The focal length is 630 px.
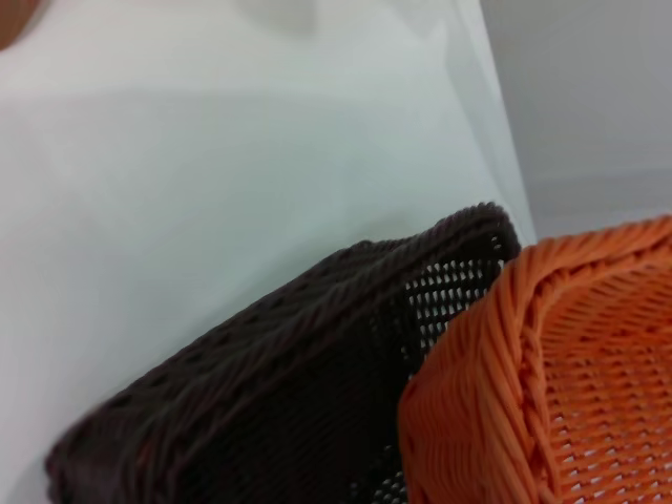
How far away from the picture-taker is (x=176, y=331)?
30.9 centimetres

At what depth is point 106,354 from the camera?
281 mm

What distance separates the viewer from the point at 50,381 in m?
0.262

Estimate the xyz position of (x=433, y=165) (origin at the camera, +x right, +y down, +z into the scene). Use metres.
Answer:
(0.070, -0.069, 0.498)

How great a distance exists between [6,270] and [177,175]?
92 mm

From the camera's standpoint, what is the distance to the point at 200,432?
7.84 inches

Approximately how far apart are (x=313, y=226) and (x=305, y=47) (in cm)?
10.8

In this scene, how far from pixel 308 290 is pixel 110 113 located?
0.405ft

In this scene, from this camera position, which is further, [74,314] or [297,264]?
[297,264]

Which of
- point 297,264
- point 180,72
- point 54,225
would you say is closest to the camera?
point 54,225

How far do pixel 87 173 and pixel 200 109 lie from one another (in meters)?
0.072

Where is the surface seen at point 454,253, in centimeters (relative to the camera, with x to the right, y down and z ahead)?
(6.9, 0.0, 39.8)

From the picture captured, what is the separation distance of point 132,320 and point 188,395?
103 mm

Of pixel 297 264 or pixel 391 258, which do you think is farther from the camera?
pixel 297 264

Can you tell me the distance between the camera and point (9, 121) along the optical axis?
9.98 inches

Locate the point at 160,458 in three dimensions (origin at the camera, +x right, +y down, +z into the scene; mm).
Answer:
(-54, 60, 188)

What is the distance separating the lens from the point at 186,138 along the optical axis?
0.318 m

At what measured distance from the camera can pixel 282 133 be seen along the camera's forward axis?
37.0cm

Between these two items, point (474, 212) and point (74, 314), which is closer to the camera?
point (74, 314)

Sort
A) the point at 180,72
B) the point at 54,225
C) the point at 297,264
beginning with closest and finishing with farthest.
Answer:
the point at 54,225 → the point at 180,72 → the point at 297,264

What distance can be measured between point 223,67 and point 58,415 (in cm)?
18.8

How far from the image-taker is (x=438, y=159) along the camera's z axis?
0.504 meters

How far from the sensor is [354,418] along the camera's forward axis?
0.394 m
